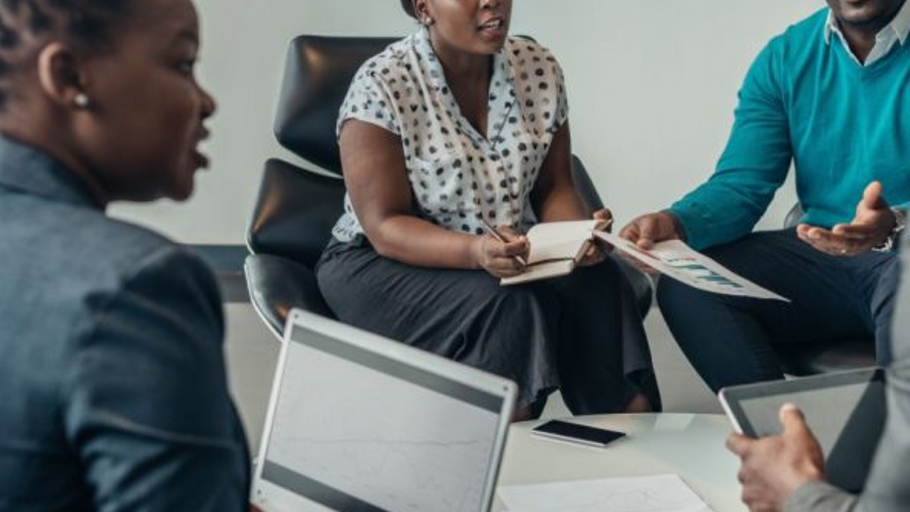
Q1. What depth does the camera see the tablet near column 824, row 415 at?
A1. 2.36 metres

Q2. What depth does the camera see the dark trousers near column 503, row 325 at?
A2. 3.38 metres

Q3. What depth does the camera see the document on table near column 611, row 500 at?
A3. 2.62 metres

